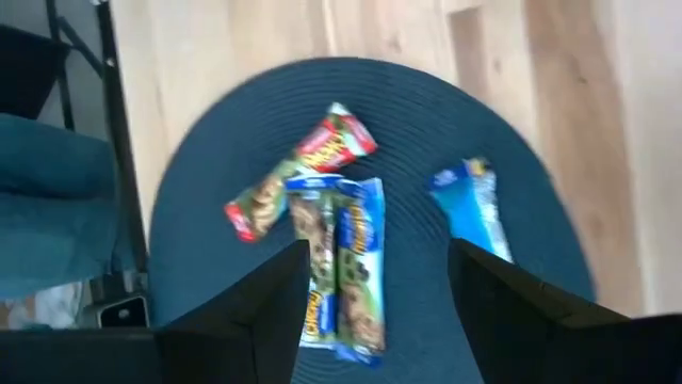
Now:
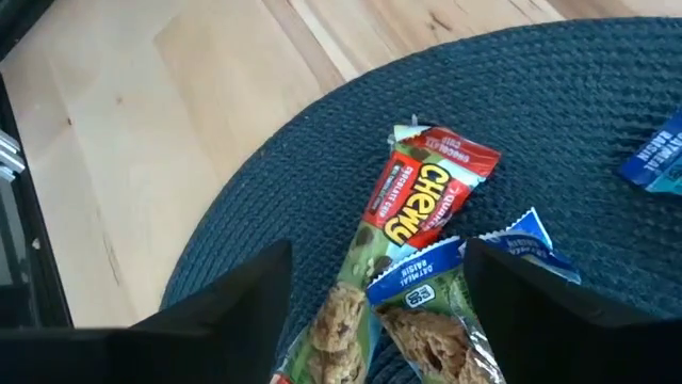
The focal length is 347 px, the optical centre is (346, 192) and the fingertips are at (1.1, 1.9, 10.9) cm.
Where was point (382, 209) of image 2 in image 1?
[306, 146]
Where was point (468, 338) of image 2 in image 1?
[322, 222]
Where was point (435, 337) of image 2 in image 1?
[308, 216]
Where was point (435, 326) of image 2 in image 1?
[310, 211]
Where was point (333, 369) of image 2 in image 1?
[257, 209]
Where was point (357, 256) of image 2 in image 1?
[286, 164]
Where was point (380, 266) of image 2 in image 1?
[295, 174]
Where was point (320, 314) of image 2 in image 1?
[259, 184]
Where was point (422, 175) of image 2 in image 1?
[332, 138]
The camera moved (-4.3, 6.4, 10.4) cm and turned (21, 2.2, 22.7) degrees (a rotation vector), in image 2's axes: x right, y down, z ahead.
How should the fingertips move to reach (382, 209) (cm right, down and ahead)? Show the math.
In image 1: (306, 146)
Lens distortion: small
Without the rotation = (306, 146) rotated by (-21, -2.2, -22.7) degrees = (302, 294)
Shift in y = 294 − 209 = 85 px
Pixels from centre = 294 − 192 = 102 px
Depth = (focal length × move down − pixels from centre × move ahead) / shift = (347 × 6.4 − 102 × 10.4) / 85 = (2220.8 − 1060.8) / 85 = 1160 / 85 = 13.6 cm
Right of the camera = (x − centre x) × depth / focal length = (382 − 346) × 13.6 / 347 = 1.4 cm
Down from the camera = (y − centre y) × depth / focal length = (209 − 192) × 13.6 / 347 = 0.7 cm
Offset = (right, down, depth) − fingertips = (1.4, 0.7, 13.6) − (1.1, 1.9, 10.9) = (0.3, -1.2, 2.7) cm
Would the fingertips close on that exact spot? no
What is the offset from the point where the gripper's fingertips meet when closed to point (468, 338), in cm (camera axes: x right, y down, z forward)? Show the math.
In image 1: (322, 222)
Lens distortion: small
Without the rotation = (322, 222) rotated by (-21, -2.2, -22.7) degrees = (347, 368)
Shift in x = 347 − 468 = -121 px
Pixels from centre = 347 − 346 = 1 px
Depth = (focal length × move right − pixels from centre × move ahead) / shift = (347 × (-4.3) − 1 × 10.4) / (-121) = (-1492.1 − 10.4) / (-121) = -1502.5 / (-121) = 12.4 cm
Right of the camera = (x − centre x) × depth / focal length = (468 − 346) × 12.4 / 347 = 4.4 cm
Down from the camera = (y − centre y) × depth / focal length = (338 − 192) × 12.4 / 347 = 5.2 cm
Offset = (right, down, depth) − fingertips = (4.4, 5.2, 12.4) − (1.1, 1.9, 10.9) = (3.3, 3.3, 1.5) cm
Would the fingertips close on that exact spot? no
